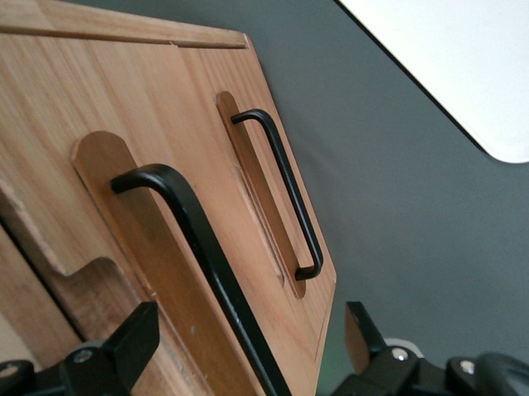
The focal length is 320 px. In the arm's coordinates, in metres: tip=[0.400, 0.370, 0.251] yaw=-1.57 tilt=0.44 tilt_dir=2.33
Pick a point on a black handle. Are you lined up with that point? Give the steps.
Black handle: at (258, 115)
Spot straight below the gripper: (248, 307)
Offset right in the image: about -0.044 m, after correcting for the viewing angle (in raw pixels, the point is right of the landing spot)
Offset up in the image: about 0.067 m
Image right, in the arm's axes = (cos(yaw), sin(yaw)) = (cos(-1.57), sin(-1.57)) = (0.001, -1.000)
Image up, in the arm's axes = (-sin(yaw), cos(yaw)) = (1.000, 0.001)
Move = offset right * image right + offset up * image up = -0.044 * (0.001, -1.000) + 0.067 * (1.000, 0.001) = (0.067, 0.044) m
Target = tip + move = (0.400, 0.370) + (0.067, 0.044) = (0.467, 0.414) m
Distance to move = sqrt(0.067^2 + 0.044^2) = 0.080 m
Lined up (within 0.02 m)? 0.080 >= 0.02, so no
